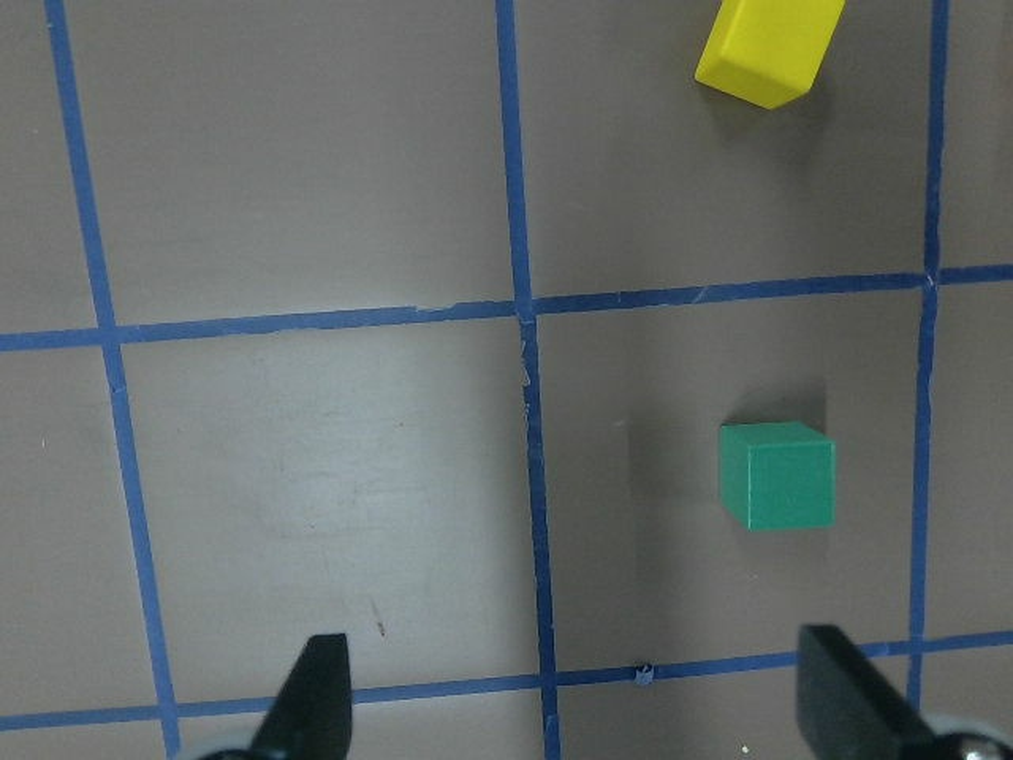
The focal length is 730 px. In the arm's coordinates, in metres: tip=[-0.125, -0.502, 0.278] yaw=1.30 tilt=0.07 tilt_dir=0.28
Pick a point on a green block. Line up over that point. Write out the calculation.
Green block: pixel (779, 466)
Where the gripper would land: (513, 401)
Offset right in the picture ≈ 0.142 m
Offset up in the picture ≈ -0.030 m
Picture right, in the arm's axes = (cos(yaw), sin(yaw)) = (cos(1.30), sin(1.30)) = (0.267, 0.964)
Picture up, in the arm's axes = (-sin(yaw), cos(yaw)) = (-0.964, 0.267)
Move = offset right · picture right + offset up · picture up = 0.142 · (0.267, 0.964) + (-0.030) · (-0.964, 0.267) = (0.067, 0.129) m
Target = tip + move = (-0.125, -0.502) + (0.067, 0.129) = (-0.058, -0.373) m
Length of the move = √(0.067² + 0.129²) = 0.145 m
Already lined up (within 0.02 m)? 0.145 ≥ 0.02, so no
